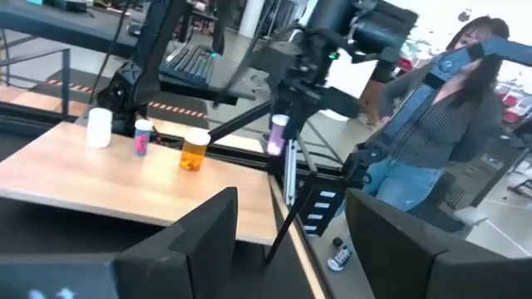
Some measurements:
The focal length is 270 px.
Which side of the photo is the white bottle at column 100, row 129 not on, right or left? Right.
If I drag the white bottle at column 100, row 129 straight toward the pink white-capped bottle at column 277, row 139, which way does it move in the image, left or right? Right.
